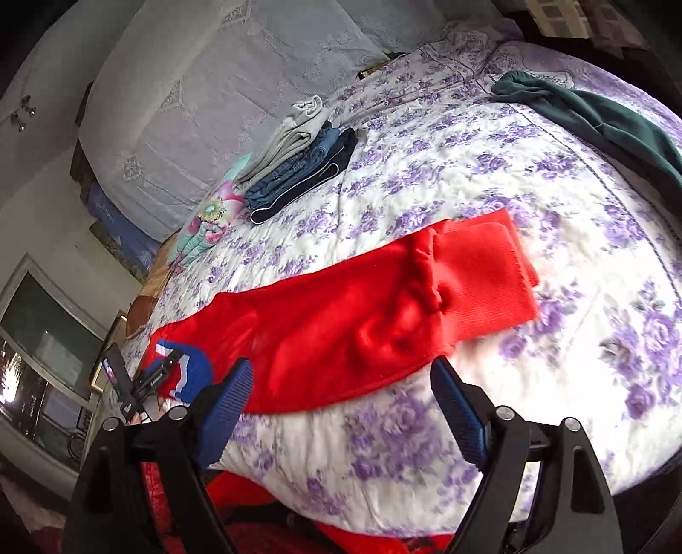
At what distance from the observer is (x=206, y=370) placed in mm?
304

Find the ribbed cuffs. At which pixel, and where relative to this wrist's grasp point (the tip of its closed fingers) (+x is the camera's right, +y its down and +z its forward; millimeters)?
(486, 269), offset (77, -48, -2)

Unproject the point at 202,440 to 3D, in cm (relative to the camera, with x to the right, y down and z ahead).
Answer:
(-4.2, 4.5, 6.1)

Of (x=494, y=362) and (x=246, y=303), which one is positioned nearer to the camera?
(x=494, y=362)

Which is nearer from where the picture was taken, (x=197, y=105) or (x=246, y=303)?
(x=246, y=303)

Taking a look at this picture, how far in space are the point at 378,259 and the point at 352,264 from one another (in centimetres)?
2.7

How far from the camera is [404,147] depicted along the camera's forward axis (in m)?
0.368

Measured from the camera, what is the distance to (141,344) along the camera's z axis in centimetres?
64.8

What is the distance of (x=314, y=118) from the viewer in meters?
0.450

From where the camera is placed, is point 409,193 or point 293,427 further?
point 409,193

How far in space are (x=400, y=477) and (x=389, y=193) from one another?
0.293 meters

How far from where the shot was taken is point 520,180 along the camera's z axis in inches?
7.10

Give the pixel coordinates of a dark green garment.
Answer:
(596,115)

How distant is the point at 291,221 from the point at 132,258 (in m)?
1.775

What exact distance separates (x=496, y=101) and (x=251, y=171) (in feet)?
1.689

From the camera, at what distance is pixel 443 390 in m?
0.093

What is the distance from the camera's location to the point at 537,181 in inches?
6.56

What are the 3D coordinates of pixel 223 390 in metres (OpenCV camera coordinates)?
(-0.043, 0.036, 0.083)

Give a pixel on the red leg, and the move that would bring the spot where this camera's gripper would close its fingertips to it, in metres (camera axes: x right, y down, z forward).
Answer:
(341,315), offset (-0.002, -0.017, 0.076)

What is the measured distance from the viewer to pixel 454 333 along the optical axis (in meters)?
0.125
